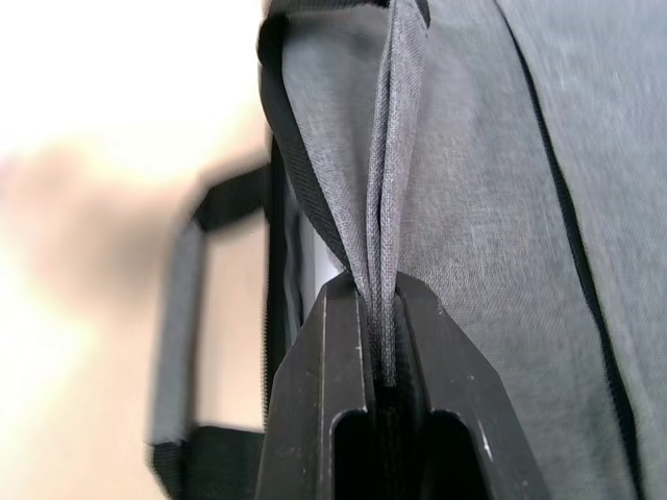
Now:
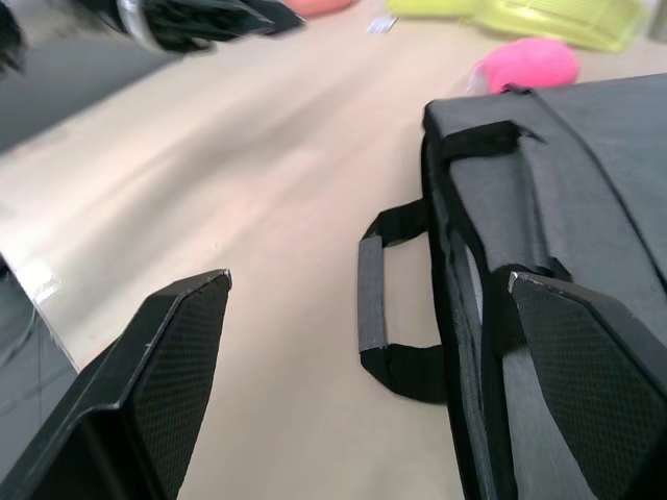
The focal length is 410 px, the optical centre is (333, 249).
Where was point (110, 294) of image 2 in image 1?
out of view
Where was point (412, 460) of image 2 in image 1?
out of view
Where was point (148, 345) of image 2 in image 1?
on the gripper
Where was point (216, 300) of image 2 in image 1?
on the gripper
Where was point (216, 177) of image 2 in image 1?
out of view
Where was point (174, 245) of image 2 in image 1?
out of view
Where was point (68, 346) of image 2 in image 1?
out of view
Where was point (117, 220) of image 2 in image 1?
out of view
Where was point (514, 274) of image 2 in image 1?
on the gripper
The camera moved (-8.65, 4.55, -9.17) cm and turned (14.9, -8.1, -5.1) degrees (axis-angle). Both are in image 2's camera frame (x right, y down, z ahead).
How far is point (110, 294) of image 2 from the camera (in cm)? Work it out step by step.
Match in image 1: out of view, so can't triangulate
Depth by eye ≈ 32.8 cm
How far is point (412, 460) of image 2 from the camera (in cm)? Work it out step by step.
Match in image 1: out of view, so can't triangulate
Depth by eye ≈ 19.7 cm
